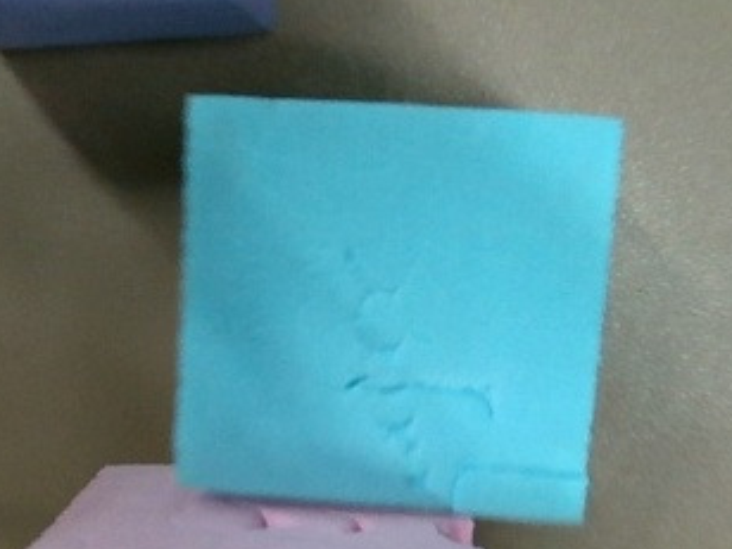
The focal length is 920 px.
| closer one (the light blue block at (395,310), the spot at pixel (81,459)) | The light blue block at (395,310). |
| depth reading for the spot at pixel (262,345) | 13.3 cm. |
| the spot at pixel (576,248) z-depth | 13.0 cm. |
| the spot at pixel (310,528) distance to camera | 13.1 cm. |
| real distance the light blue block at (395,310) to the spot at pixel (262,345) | 2.0 cm. |
